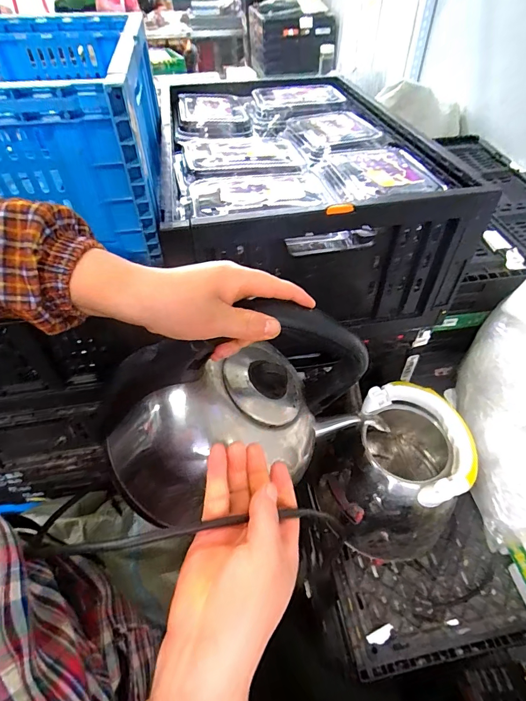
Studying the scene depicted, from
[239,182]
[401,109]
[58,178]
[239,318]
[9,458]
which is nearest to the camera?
[239,318]

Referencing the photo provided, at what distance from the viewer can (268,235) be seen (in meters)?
0.43

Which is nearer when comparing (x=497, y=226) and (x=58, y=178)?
(x=58, y=178)

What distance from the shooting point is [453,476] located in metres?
0.48

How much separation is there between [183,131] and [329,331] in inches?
21.33

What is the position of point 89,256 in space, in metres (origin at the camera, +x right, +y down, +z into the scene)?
(-0.129, -0.070, 0.278)

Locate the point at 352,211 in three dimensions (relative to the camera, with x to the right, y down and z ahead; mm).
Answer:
(100, -155, 416)

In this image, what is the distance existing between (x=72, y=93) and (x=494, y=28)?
41.37 inches

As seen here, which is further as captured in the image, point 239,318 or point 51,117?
point 51,117

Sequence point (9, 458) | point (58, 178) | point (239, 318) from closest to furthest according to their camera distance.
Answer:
point (239, 318), point (58, 178), point (9, 458)

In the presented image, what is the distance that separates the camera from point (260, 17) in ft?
6.43

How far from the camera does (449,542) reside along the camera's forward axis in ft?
2.08

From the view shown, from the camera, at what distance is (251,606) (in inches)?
8.54

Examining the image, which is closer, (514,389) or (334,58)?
(514,389)

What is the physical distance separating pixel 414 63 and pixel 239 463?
1.41m

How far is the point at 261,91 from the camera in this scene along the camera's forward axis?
2.507 feet

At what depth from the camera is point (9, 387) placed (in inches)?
22.95

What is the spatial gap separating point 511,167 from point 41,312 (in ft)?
3.30

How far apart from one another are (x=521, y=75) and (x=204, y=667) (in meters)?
1.25

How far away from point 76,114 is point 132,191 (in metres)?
0.08

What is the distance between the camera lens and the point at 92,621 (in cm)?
34.7

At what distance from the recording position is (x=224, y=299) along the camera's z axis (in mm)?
294

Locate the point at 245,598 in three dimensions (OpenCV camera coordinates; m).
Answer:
(-0.010, 0.145, 0.219)
